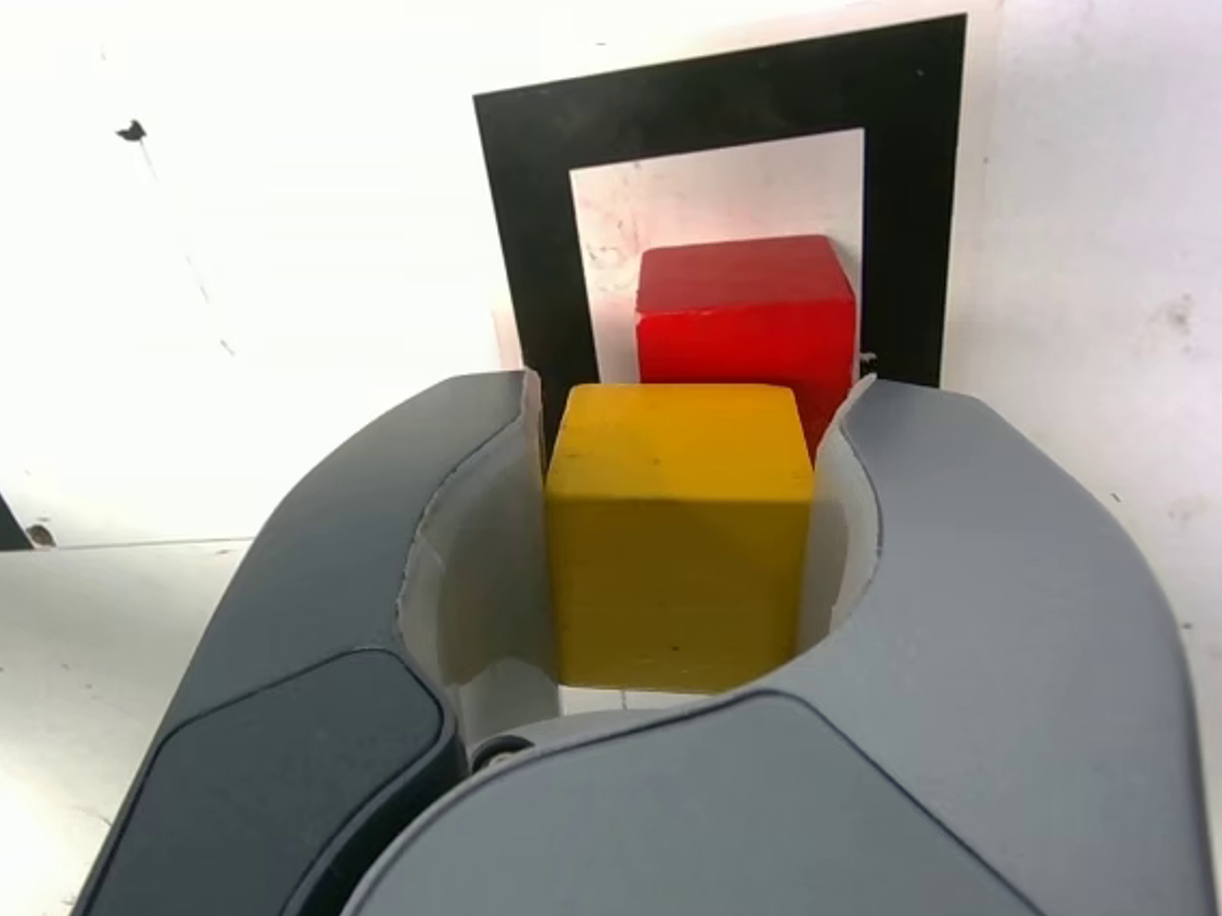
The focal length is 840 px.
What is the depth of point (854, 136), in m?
0.172
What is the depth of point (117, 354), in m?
0.223
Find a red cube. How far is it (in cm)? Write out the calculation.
Location: (746, 324)
Endpoints: (636, 342), (858, 342)
Size in the image = 858 − 636 = 222 px
Physical size ≈ 4.0 cm
Depth = focal length × physical size / size in the image = 840 × 4.0 / 222 = 15.1 cm
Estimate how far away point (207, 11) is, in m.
0.176
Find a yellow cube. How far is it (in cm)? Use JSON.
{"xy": [679, 531], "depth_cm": 12.3}
